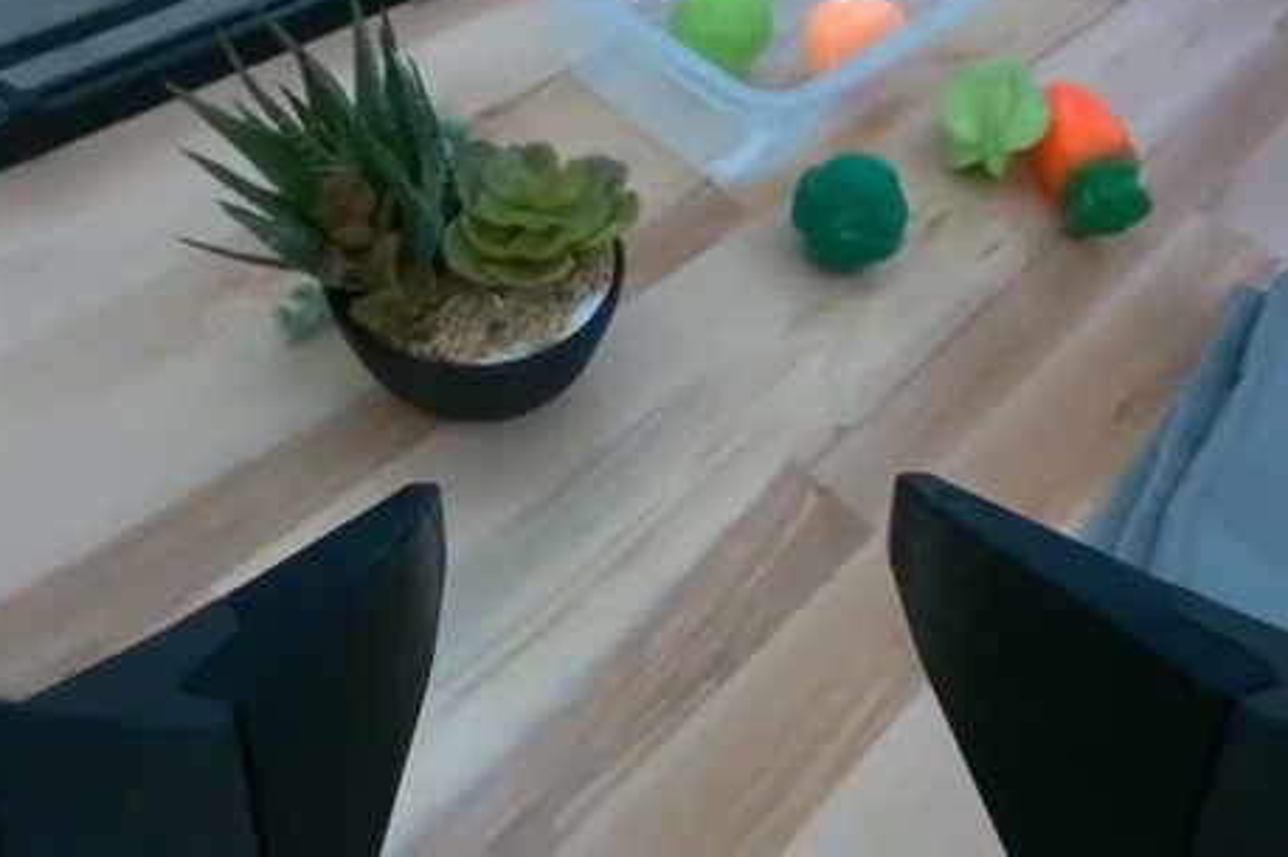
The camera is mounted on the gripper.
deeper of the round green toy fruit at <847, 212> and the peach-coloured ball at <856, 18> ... The peach-coloured ball
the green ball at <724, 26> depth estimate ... 17.1 inches
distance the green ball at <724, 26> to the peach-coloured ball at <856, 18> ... 2.4 inches
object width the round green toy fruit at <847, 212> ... 1.6 inches
